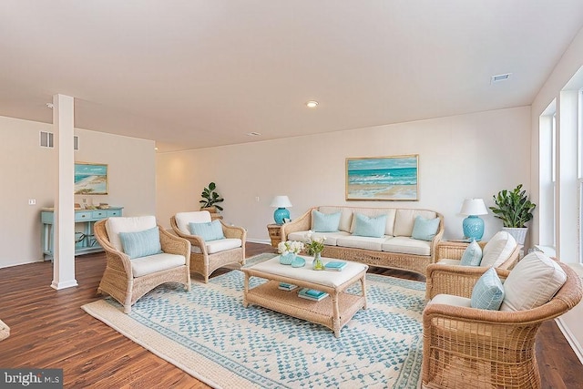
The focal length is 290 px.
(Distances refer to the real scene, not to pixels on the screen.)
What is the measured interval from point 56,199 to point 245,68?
9.56 feet

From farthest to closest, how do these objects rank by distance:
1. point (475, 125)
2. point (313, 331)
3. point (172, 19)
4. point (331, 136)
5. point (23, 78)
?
point (331, 136), point (475, 125), point (23, 78), point (313, 331), point (172, 19)

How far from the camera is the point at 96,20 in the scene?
2086 mm

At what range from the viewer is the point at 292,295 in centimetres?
296

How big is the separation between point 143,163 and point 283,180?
3.31 m

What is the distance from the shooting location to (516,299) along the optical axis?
1637 mm

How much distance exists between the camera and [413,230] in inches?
184

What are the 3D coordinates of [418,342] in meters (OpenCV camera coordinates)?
(1.02, 1.19, 2.35)

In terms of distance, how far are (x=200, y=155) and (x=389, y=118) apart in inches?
204

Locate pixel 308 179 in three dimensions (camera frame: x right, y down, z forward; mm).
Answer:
(364, -315, 6332)

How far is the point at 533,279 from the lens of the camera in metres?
1.60

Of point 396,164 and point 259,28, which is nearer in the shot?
point 259,28

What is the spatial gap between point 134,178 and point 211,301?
4601mm

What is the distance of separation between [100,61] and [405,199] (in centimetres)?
474

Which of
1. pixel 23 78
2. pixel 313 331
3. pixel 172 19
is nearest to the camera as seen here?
pixel 172 19

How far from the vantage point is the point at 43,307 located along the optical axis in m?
3.09

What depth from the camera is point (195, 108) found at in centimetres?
431

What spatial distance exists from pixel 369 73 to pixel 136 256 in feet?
10.9

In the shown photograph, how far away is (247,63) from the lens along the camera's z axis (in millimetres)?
2785

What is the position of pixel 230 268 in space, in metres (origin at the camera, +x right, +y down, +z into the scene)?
(-0.99, 1.19, 4.73)

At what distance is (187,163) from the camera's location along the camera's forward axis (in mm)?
8367

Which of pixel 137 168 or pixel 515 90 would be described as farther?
pixel 137 168

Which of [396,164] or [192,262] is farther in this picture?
[396,164]
